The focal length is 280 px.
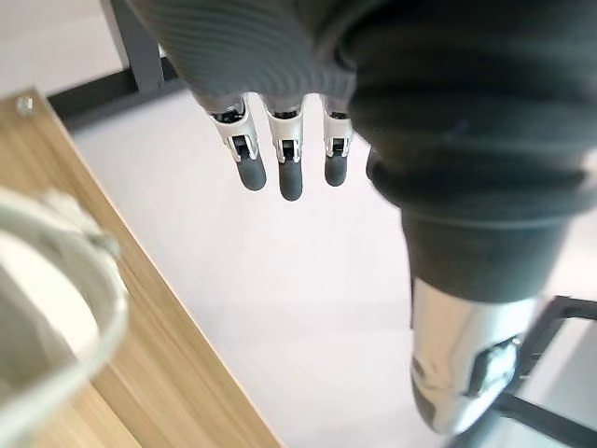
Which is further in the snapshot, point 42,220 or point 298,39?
point 42,220

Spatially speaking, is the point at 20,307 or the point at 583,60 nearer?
the point at 583,60

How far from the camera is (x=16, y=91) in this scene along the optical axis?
166 millimetres

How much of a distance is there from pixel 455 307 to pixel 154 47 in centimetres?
26.1

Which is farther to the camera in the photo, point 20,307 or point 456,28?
point 20,307

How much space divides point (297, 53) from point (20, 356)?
19.6 centimetres

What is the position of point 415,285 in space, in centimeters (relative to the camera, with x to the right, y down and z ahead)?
(2.8, 1.3, 7.2)

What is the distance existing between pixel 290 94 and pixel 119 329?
17.9 cm

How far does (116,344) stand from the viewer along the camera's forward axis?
0.175 meters

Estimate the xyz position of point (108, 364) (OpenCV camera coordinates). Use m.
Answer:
(-0.125, 0.082, 0.173)

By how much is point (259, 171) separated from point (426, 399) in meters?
0.132

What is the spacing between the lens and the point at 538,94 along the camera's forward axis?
0.042 meters

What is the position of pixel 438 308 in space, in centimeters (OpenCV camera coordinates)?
(3.2, 1.9, 7.0)

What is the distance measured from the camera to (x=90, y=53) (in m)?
0.212

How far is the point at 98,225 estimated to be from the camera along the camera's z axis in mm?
178

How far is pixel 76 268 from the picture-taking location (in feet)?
0.555

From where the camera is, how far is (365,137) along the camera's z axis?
6.3 centimetres

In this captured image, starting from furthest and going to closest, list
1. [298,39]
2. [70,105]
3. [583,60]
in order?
[70,105]
[298,39]
[583,60]

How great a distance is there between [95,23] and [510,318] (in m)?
0.324

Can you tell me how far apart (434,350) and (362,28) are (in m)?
0.081

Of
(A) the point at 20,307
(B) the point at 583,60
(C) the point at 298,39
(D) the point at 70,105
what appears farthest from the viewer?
(D) the point at 70,105

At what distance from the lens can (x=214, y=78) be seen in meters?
0.077

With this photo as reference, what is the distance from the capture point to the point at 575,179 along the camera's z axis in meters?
0.047
